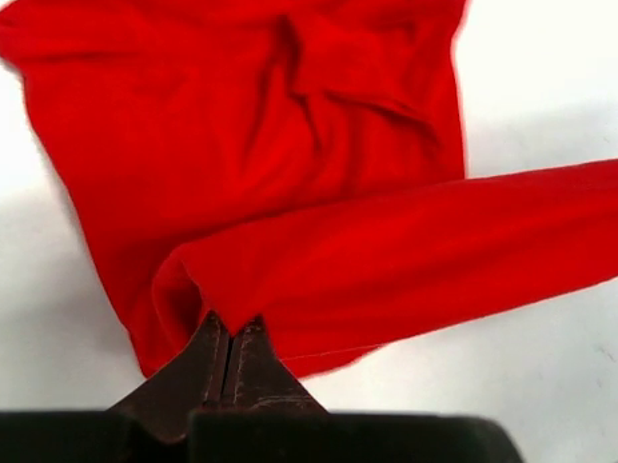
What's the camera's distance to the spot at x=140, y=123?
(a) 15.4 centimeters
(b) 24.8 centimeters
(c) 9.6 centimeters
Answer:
(b)
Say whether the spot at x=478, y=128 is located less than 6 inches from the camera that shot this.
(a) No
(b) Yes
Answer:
(a)
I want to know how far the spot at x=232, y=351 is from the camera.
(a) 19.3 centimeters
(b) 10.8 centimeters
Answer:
(b)
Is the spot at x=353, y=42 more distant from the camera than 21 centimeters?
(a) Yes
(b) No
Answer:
(a)
